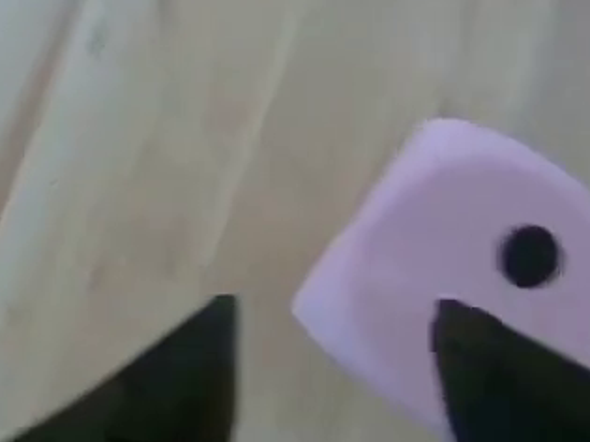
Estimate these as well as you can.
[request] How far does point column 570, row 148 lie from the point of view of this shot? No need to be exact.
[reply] 25 centimetres or so.
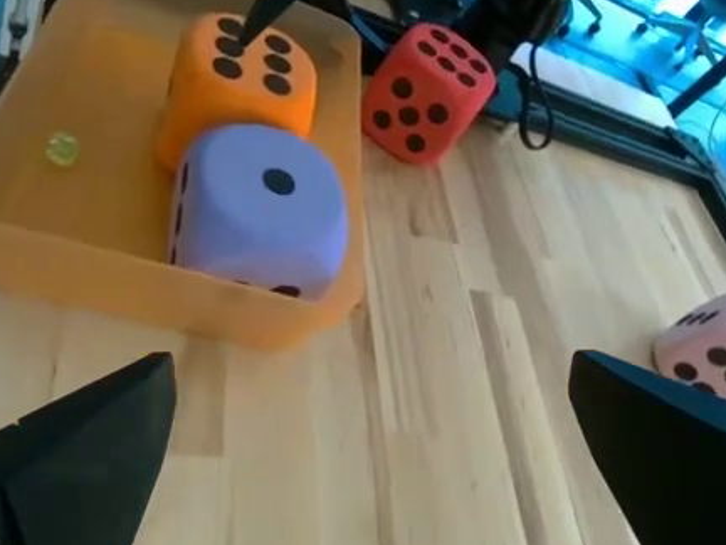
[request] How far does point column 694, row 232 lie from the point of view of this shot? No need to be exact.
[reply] 63 centimetres or so.
